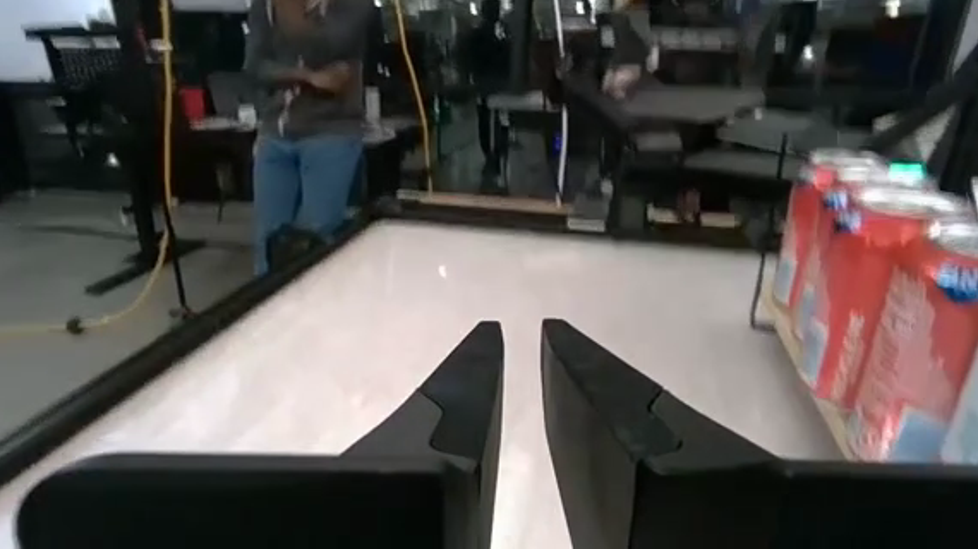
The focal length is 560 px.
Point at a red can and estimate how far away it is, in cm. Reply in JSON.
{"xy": [884, 222], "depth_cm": 27.9}
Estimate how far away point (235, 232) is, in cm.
333.7
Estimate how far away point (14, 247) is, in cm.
304.6
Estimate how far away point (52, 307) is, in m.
2.37
